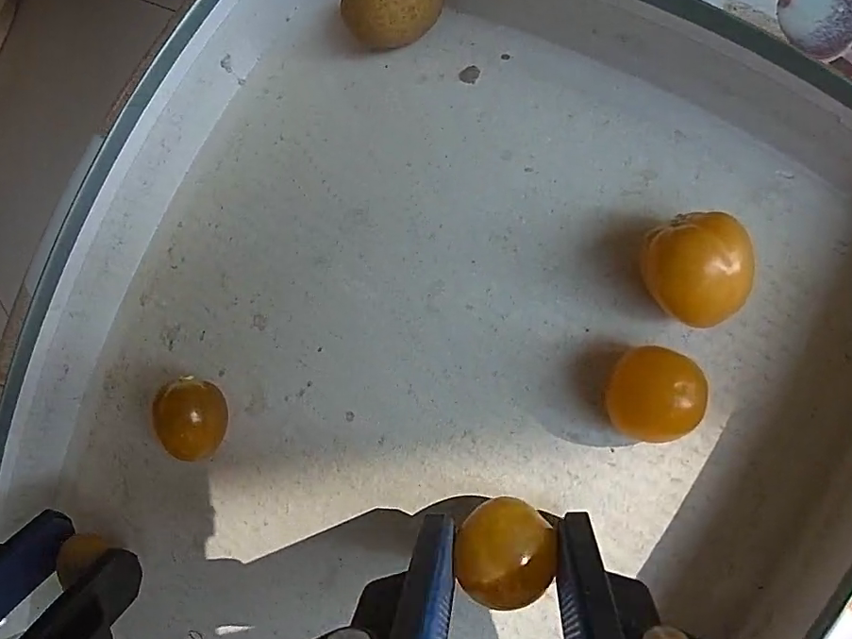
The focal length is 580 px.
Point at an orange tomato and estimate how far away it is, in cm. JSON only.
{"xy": [659, 392], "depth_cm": 11.1}
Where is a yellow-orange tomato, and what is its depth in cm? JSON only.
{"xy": [695, 260], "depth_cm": 10.7}
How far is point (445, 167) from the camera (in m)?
0.140
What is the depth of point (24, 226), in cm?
93.4
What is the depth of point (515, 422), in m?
0.133
